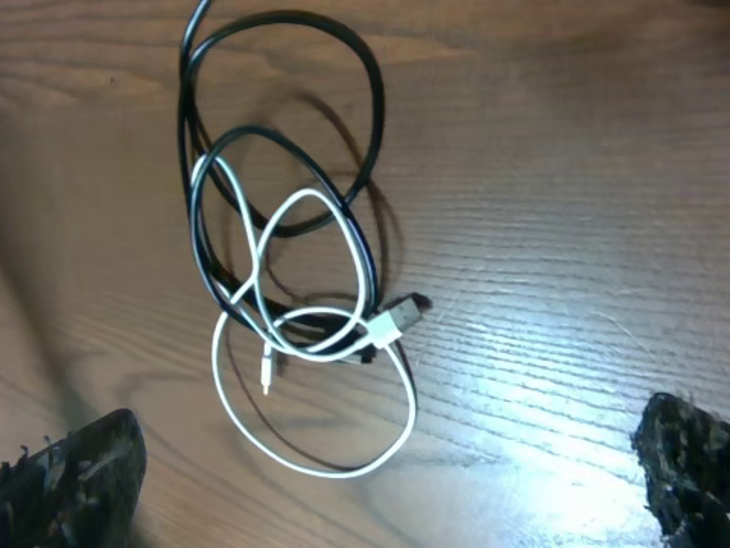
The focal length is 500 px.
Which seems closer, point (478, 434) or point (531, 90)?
point (531, 90)

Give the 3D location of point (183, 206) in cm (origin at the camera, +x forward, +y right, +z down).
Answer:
(30.1, -11.0, -4.1)

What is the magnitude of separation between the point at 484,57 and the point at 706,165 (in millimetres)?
90

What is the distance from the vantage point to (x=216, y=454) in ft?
1.112

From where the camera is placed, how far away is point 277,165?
25.8 centimetres

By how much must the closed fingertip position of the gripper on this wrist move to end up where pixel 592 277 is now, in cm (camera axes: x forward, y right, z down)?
(9.7, 8.8, -3.3)

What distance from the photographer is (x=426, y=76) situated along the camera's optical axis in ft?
0.681

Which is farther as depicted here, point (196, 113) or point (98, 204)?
point (98, 204)

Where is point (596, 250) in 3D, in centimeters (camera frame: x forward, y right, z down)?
(18.9, 9.0, -0.9)

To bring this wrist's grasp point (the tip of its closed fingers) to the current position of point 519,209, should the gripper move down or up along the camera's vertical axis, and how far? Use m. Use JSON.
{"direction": "up", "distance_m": 0.061}

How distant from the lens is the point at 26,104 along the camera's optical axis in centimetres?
36.1

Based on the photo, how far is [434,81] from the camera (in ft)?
0.678

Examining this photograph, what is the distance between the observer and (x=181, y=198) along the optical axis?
300mm

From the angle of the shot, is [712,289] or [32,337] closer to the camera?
[712,289]

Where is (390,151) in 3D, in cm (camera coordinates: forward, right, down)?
(22.4, 1.2, -5.6)

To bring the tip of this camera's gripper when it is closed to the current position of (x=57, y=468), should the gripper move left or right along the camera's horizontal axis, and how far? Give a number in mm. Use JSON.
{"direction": "left", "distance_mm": 47}

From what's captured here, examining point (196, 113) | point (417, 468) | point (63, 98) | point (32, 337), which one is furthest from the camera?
point (32, 337)

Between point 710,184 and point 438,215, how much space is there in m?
0.102

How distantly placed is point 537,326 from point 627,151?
0.077 m

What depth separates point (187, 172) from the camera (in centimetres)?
28.8

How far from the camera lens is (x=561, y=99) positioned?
0.601 feet

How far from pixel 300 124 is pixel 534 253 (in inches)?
5.08

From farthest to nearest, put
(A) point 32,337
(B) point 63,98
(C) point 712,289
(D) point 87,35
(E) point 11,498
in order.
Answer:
(A) point 32,337 > (B) point 63,98 > (D) point 87,35 > (C) point 712,289 > (E) point 11,498

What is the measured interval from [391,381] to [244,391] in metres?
0.108

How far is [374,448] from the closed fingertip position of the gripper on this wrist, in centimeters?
18.3

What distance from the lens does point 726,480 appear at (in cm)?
7.1

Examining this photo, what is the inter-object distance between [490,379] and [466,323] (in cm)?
2.8
